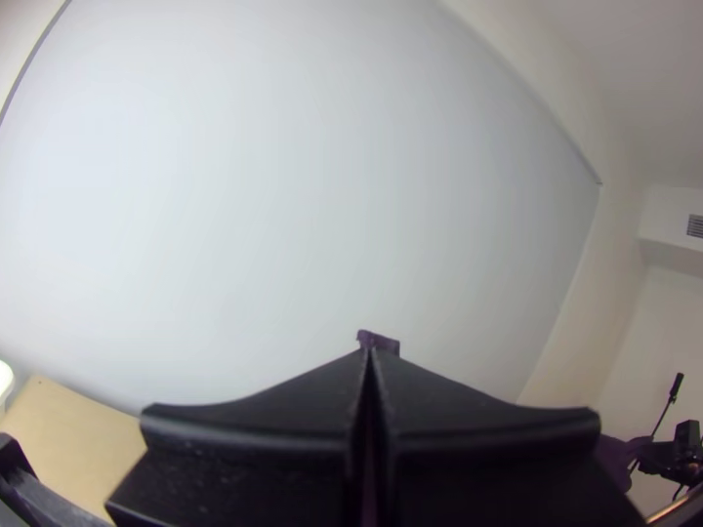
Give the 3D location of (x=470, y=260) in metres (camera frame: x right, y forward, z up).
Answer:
(0.335, 0.913, 0.010)

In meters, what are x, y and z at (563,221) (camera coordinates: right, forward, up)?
(0.781, 1.061, 0.162)

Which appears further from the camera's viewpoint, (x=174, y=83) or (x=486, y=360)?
(x=486, y=360)

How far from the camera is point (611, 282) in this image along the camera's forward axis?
1.288 m

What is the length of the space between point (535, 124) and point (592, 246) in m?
0.608

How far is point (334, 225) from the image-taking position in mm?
756

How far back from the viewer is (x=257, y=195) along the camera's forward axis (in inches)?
26.98

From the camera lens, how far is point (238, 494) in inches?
1.34

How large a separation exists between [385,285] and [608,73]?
1214mm

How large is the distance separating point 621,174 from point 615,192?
125 mm

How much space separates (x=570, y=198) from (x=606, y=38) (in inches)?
25.73

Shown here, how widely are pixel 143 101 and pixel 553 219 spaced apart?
4.160 feet

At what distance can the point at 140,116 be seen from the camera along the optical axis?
0.566 metres

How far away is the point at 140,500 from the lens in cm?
2.9

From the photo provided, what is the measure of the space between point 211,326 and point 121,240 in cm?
27.4

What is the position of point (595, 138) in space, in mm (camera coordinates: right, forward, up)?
(1012, 1071, 537)

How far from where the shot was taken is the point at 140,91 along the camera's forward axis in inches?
21.81

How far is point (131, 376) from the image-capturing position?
624mm

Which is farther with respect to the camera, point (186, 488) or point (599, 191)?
point (599, 191)

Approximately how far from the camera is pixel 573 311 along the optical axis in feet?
3.858

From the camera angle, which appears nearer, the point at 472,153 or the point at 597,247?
the point at 472,153

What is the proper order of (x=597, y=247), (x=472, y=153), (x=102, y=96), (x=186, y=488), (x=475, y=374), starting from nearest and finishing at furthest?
(x=186, y=488), (x=102, y=96), (x=472, y=153), (x=475, y=374), (x=597, y=247)

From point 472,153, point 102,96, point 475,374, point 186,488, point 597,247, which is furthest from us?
point 597,247
